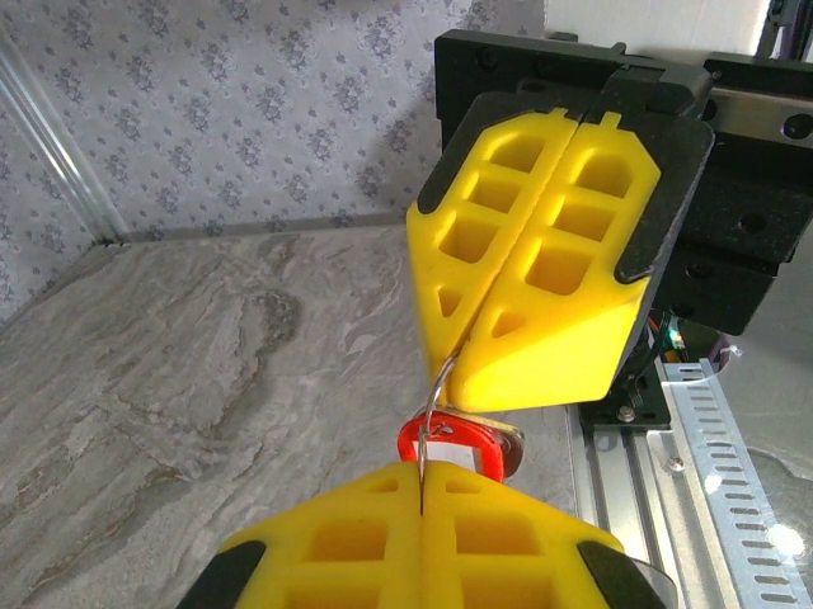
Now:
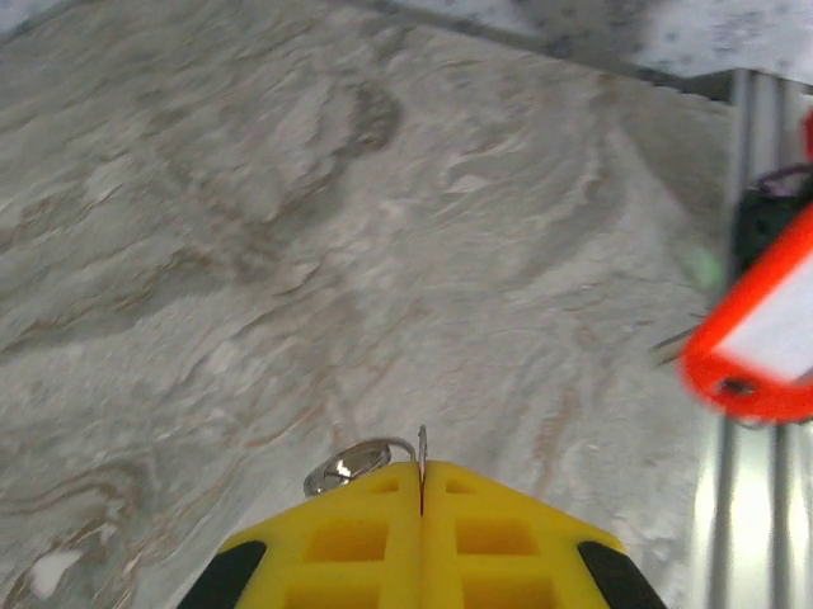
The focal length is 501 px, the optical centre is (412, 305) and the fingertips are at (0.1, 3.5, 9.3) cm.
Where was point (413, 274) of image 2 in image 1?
[334, 426]
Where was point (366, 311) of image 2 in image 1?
[305, 467]
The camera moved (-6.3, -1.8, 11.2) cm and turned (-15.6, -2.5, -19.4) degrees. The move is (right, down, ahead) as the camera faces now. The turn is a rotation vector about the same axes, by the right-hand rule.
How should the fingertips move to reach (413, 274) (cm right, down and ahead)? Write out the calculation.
Match in image 1: (334, 426)
Lens distortion: small
Corrected for the turn = (334, 426) rotated by (15.6, 2.5, 19.4) degrees = (345, 261)
Shift in x = 345 - 413 = -68 px
Pixels from centre = 345 - 412 = -67 px
Depth = (focal length * move right - pixels from centre * move ahead) / shift = (501 * (-6.3) - (-67) * 11.2) / (-68) = (-3156.3 - (-750.4)) / (-68) = -2405.9 / (-68) = 35.4 cm
Right of the camera = (x - centre x) * depth / focal length = (413 - 412) * 35.4 / 501 = 0.1 cm
Down from the camera = (y - centre y) * depth / focal length = (274 - 305) * 35.4 / 501 = -2.2 cm
From the fingertips = (right, down, depth) - fingertips = (0.1, -2.2, 35.4) - (0.1, 3.5, 9.3) = (0.0, -5.7, 26.1) cm
Between the fingers? no
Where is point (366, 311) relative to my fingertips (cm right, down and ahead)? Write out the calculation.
Match in image 1: (305, 467)
Lens distortion: small
Corrected for the turn = (305, 467) rotated by (15.6, 2.5, 19.4) degrees = (308, 289)
Shift in x = 308 - 366 = -58 px
Pixels from centre = 308 - 412 = -104 px
Depth = (focal length * move right - pixels from centre * move ahead) / shift = (501 * (-6.3) - (-104) * 11.2) / (-58) = (-3156.3 - (-1164.8)) / (-58) = -1991.5 / (-58) = 34.3 cm
Right of the camera = (x - centre x) * depth / focal length = (366 - 412) * 34.3 / 501 = -3.1 cm
Down from the camera = (y - centre y) * depth / focal length = (311 - 305) * 34.3 / 501 = 0.4 cm
From the fingertips = (right, down, depth) - fingertips = (-3.1, 0.4, 34.3) - (0.1, 3.5, 9.3) = (-3.2, -3.1, 25.0) cm
Between the fingers? no
